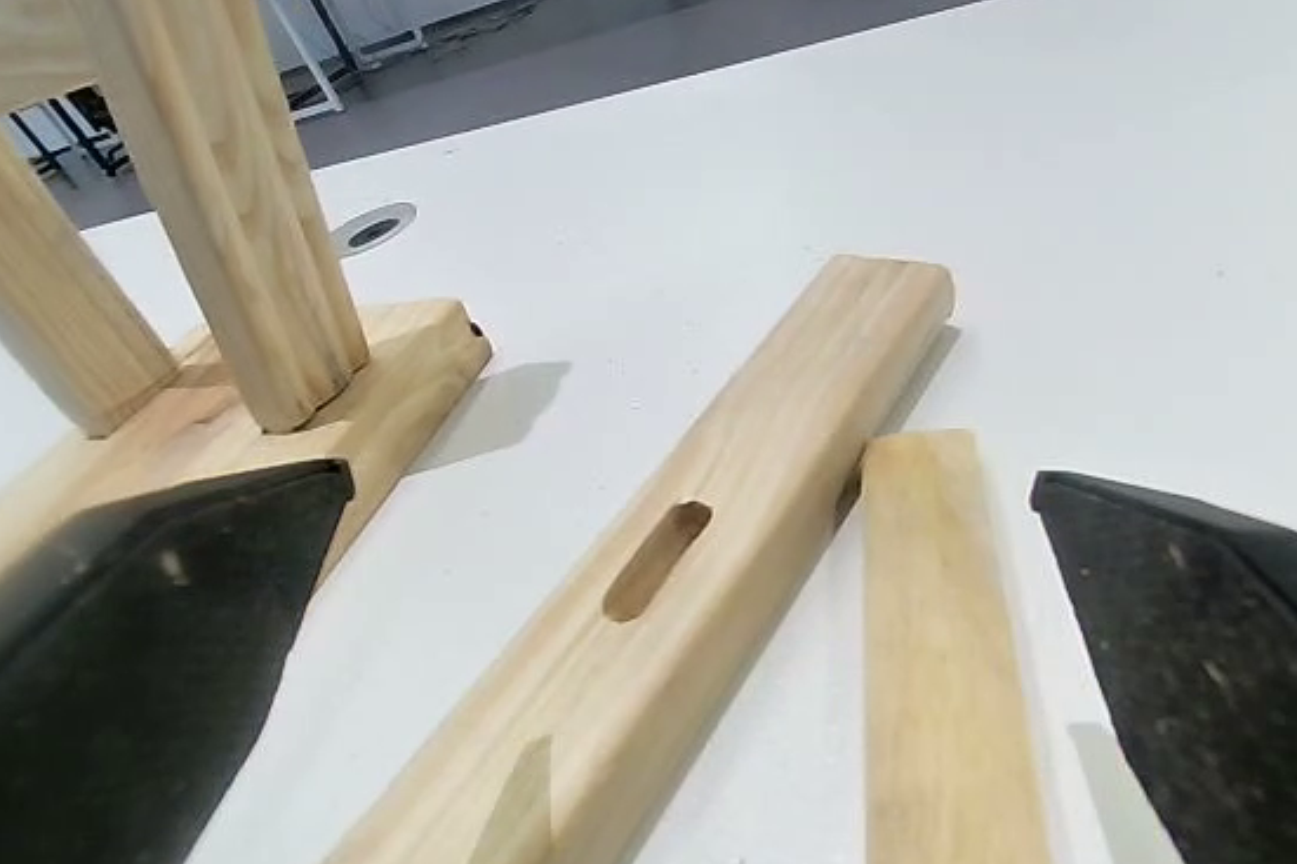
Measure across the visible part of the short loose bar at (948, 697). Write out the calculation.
Real size ~ 2.5 cm
Edge pixels: (866, 701), (1023, 694)
Apparent size = sqrt((1023 - 866)**2 + (701 - 694)**2) = 157 px
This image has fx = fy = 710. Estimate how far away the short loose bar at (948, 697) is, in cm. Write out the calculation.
Distance = focal length * real size / apparent size = 710 * 2.5 / 157 = 11.3 cm
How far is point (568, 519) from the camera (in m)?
0.189
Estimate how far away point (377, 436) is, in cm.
22.2
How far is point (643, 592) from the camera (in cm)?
14.9
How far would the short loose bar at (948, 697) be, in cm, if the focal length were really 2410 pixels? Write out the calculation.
Distance = focal length * real size / apparent size = 2410 * 2.5 / 157 = 38.4 cm
